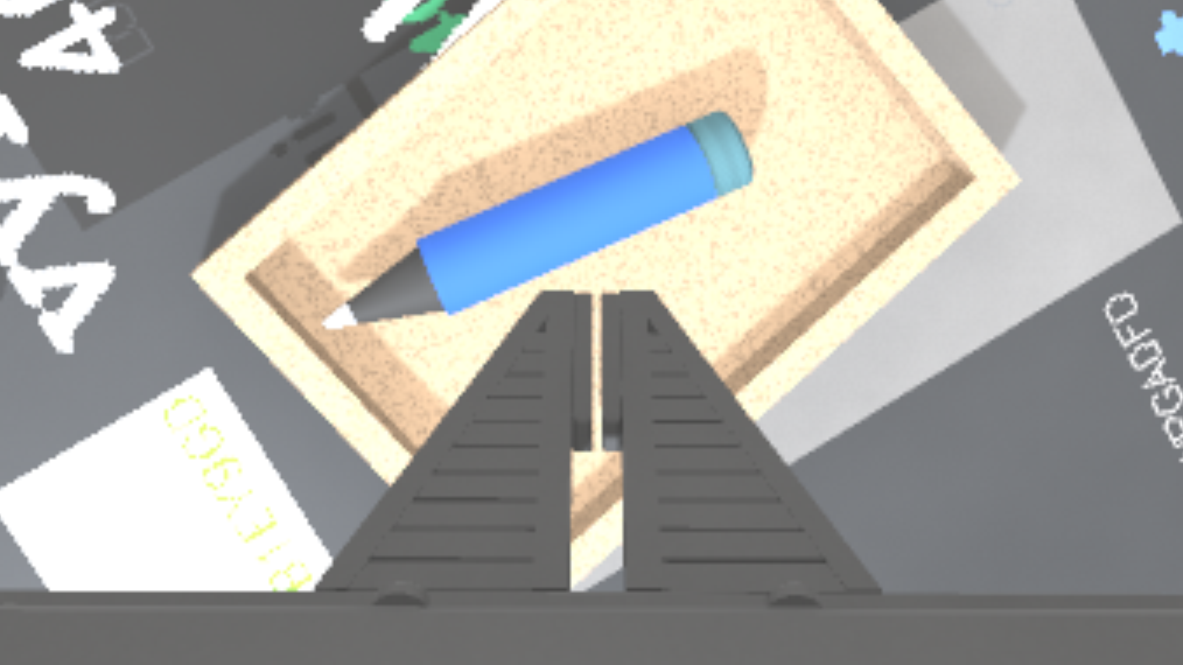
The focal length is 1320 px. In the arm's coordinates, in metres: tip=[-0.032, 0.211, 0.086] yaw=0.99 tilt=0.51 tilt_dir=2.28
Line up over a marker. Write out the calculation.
Marker: at (558, 222)
Where the gripper would land: (527, 219)
Gap right in the picture ≈ 0.006 m
Gap up in the picture ≈ 0.000 m
Picture right, in the arm's axes = (cos(yaw), sin(yaw)) = (cos(0.99), sin(0.99)) = (0.549, 0.836)
Picture up, in the arm's axes = (-sin(yaw), cos(yaw)) = (-0.836, 0.549)
Move = gap right * picture right + gap up * picture up = 0.006 * (0.549, 0.836) + 0.000 * (-0.836, 0.549) = (0.003, 0.005) m
New position = tip + move = (-0.032, 0.211) + (0.003, 0.005) = (-0.029, 0.216) m
Length of the move = sqrt(0.003^2 + 0.005^2) = 0.006 m
Lined up already (within 0.02 m)? 0.006 < 0.02, so yes
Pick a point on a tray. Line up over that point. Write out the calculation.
Tray: at (607, 82)
Where the gripper would land: (527, 219)
Gap right in the picture ≈ 0.018 m
Gap up in the picture ≈ 0.026 m
Picture right, in the arm's axes = (cos(yaw), sin(yaw)) = (cos(0.99), sin(0.99)) = (0.549, 0.836)
Picture up, in the arm's axes = (-sin(yaw), cos(yaw)) = (-0.836, 0.549)
Move = gap right * picture right + gap up * picture up = 0.018 * (0.549, 0.836) + 0.026 * (-0.836, 0.549) = (-0.012, 0.029) m
New position = tip + move = (-0.032, 0.211) + (-0.012, 0.029) = (-0.044, 0.240) m
Length of the move = sqrt((-0.012)^2 + 0.029^2) = 0.031 m
Lined up already (within 0.02 m)? 0.031 >= 0.02, so no
